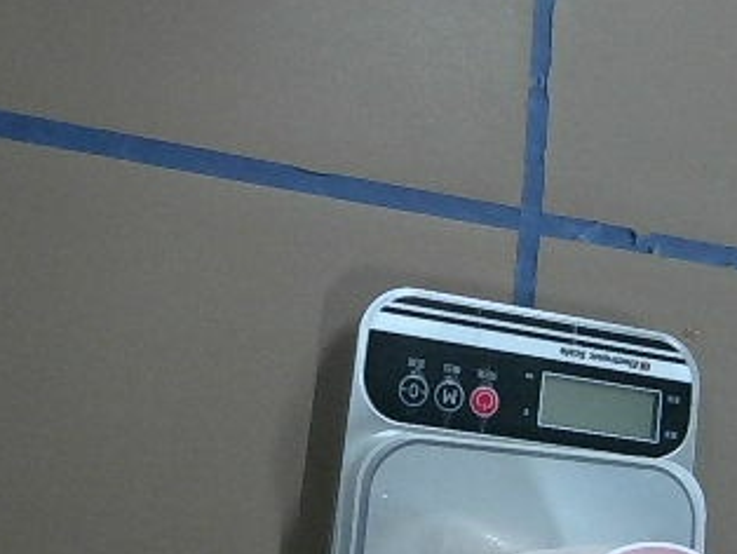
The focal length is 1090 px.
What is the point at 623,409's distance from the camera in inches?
17.20

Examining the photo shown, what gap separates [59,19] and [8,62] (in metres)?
0.025

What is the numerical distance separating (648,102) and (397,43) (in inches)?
4.64

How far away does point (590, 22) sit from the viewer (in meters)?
0.479

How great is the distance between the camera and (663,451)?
1.442 feet

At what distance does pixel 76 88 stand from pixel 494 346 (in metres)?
0.185

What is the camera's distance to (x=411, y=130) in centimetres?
44.8

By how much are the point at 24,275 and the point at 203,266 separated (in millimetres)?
64

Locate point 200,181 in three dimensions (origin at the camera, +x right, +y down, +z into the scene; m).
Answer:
(-0.064, -0.036, 0.418)

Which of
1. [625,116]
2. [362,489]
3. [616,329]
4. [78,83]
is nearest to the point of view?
[362,489]

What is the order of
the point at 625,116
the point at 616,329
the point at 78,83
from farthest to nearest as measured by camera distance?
the point at 625,116, the point at 616,329, the point at 78,83

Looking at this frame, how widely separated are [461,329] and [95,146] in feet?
0.503

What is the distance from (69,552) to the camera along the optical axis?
386 millimetres

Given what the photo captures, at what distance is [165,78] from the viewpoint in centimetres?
42.0

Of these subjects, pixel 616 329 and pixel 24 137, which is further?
pixel 616 329

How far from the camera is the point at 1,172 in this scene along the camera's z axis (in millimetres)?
397

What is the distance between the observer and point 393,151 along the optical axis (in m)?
0.444

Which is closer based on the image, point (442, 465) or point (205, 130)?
point (442, 465)

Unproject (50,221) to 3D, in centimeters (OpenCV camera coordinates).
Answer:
(-11.5, -2.0, 39.9)

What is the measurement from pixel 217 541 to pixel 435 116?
0.191 meters

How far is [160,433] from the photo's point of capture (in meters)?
0.401

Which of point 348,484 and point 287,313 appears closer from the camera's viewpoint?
point 348,484

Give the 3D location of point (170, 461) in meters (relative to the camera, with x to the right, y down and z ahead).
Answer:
(-0.073, 0.068, 0.400)
